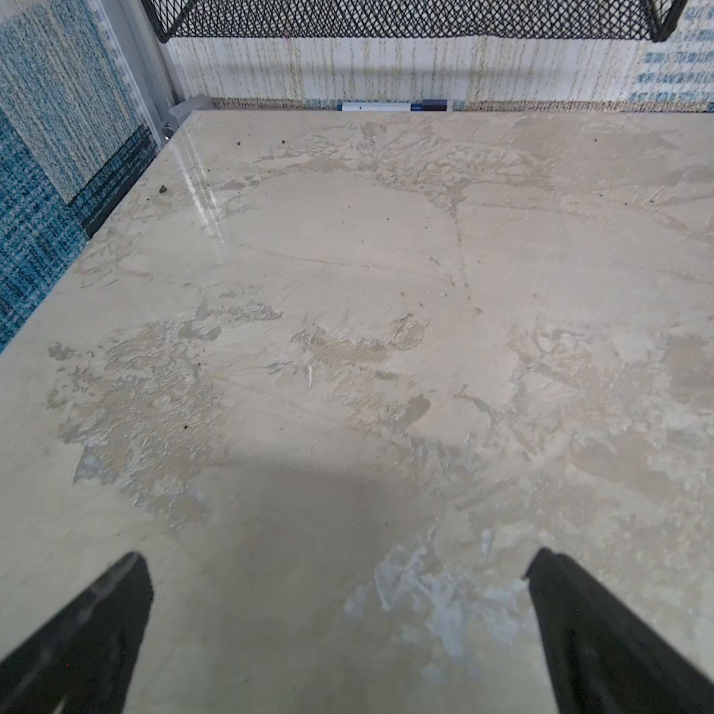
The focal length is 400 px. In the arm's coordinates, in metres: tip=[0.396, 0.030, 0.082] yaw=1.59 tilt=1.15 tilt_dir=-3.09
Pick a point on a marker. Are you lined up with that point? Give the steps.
Marker: pixel (394, 106)
Going straight down, the gripper lands at: (367, 616)
Error right in the image ≈ 0.033 m
Error up in the image ≈ 0.371 m
Image right, in the arm's axes = (cos(yaw), sin(yaw)) = (cos(1.59), sin(1.59)) = (-0.019, 1.000)
Image up, in the arm's axes = (-sin(yaw), cos(yaw)) = (-1.000, -0.019)
Move = error right · image right + error up · image up = 0.033 · (-0.019, 1.000) + 0.371 · (-1.000, -0.019) = (-0.372, 0.026) m
Goal = tip + move = (0.396, 0.030) + (-0.372, 0.026) = (0.024, 0.056) m
Distance to move = √((-0.372)² + 0.026²) = 0.373 m
Lined up (within 0.02 m)? 0.373 ≥ 0.02, so no
